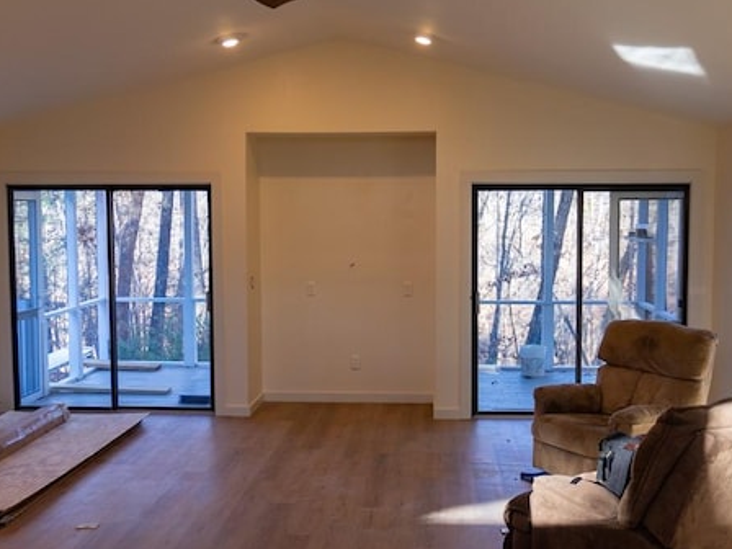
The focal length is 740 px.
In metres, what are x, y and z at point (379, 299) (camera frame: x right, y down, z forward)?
(0.13, 0.23, 6.80)

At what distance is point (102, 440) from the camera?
18.2ft

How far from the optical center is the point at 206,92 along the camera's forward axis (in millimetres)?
6299

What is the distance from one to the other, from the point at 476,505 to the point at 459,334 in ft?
6.83

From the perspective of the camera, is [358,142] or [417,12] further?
[358,142]

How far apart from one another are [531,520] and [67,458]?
3.42m

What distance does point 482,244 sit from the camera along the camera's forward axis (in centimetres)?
630

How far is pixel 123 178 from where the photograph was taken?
639 centimetres

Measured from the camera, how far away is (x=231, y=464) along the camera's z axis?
5.16 metres

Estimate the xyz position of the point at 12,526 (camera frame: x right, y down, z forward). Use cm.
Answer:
(-197, 140, 415)

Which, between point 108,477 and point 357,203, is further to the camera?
point 357,203

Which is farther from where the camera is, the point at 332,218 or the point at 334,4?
the point at 332,218

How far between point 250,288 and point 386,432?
1.74 meters

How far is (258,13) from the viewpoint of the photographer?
5.05 m

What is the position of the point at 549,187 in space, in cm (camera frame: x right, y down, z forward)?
(155, -73, 615)

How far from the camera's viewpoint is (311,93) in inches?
245

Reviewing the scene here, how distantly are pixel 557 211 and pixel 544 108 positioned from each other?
867mm

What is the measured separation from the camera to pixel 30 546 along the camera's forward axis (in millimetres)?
3901

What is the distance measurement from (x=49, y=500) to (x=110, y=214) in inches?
108

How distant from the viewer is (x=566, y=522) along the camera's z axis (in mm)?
3055

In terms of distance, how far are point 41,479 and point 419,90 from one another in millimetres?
4034
